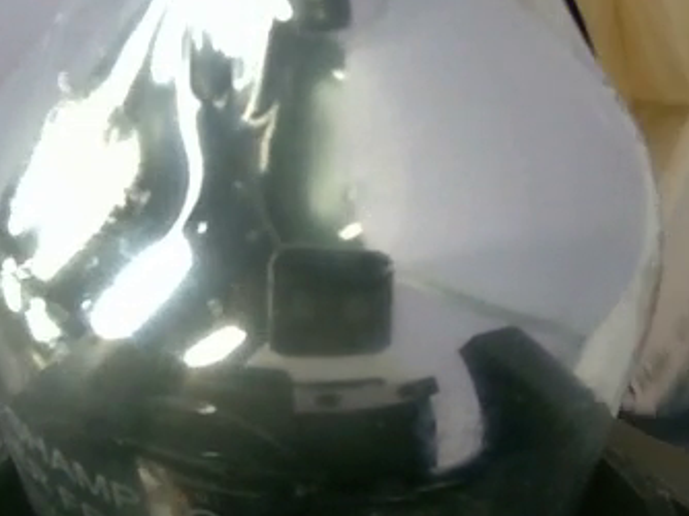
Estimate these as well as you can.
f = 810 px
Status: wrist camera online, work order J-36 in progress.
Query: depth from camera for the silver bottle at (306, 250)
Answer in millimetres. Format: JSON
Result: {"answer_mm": 70}
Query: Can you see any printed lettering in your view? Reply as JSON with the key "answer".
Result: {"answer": "yes"}
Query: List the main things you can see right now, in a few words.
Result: shiny silvery container, blurry tan background
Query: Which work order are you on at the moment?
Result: J-36
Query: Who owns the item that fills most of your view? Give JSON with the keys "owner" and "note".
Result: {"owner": null, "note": "can't tell from the photo"}
